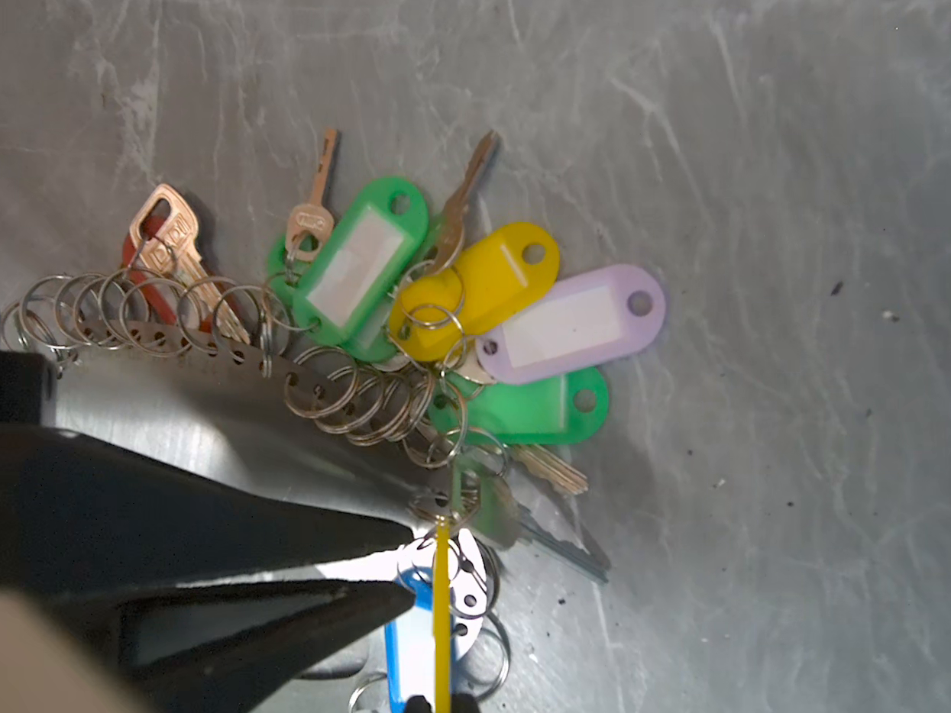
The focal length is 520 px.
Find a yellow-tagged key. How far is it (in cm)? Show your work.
Position in the image: (502, 276)
Edge pixels: (395, 340), (555, 242)
Apparent span = √((555 - 395)² + (340 - 242)²) = 188 px
True span ≈ 4.9 cm
Depth = focal length × true span / apparent span = 520 × 4.9 / 188 = 13.6 cm
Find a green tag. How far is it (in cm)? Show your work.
Position in the image: (349, 279)
Edge pixels: (310, 336), (413, 185)
Apparent span = √((413 - 310)² + (336 - 185)²) = 183 px
True span ≈ 4.8 cm
Depth = focal length × true span / apparent span = 520 × 4.8 / 183 = 13.6 cm
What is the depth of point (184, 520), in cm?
8.2
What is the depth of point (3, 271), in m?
0.181
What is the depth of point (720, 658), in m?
0.140
